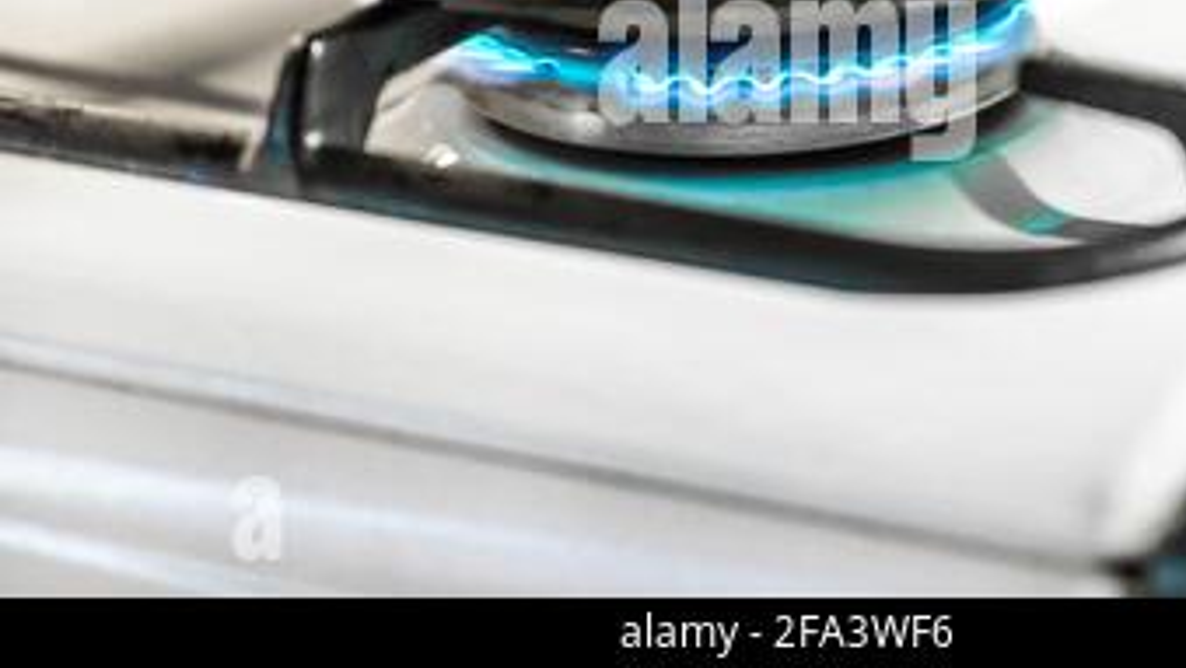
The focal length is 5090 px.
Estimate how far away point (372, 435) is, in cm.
73.4
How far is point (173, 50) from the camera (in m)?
0.856
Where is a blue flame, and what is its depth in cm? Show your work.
Pixel: (753, 92)
Endpoints: (460, 71), (1033, 43)
Size in the image = √((1033 - 460)² + (71 - 43)²) = 574 px
Real size ≈ 9.1 cm
Depth = focal length × real size / size in the image = 5090 × 9.1 / 574 = 80.7 cm
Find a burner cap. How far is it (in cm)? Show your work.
Pixel: (750, 85)
Endpoints: (470, 99), (1016, 71)
Size in the image = √((1016 - 470)² + (99 - 71)²) = 547 px
Real size ≈ 8.6 cm
Depth = focal length × real size / size in the image = 5090 × 8.6 / 547 = 80.0 cm
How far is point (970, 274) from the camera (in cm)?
74.3
